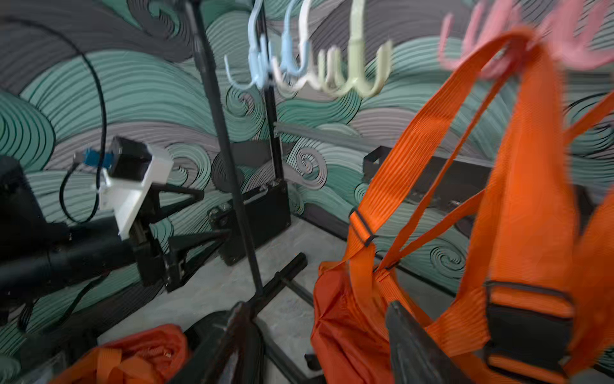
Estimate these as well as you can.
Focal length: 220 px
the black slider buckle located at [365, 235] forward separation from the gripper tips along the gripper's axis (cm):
14.5
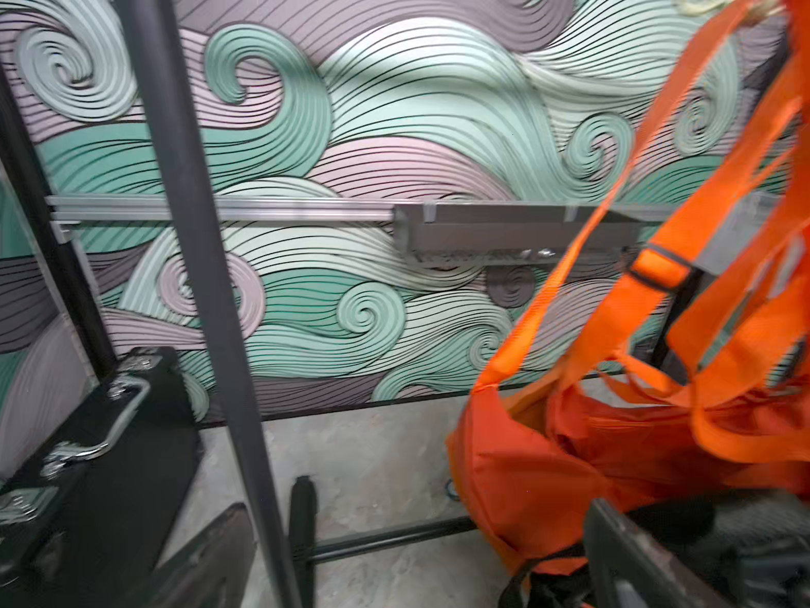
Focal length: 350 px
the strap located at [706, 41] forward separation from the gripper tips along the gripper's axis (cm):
19.9
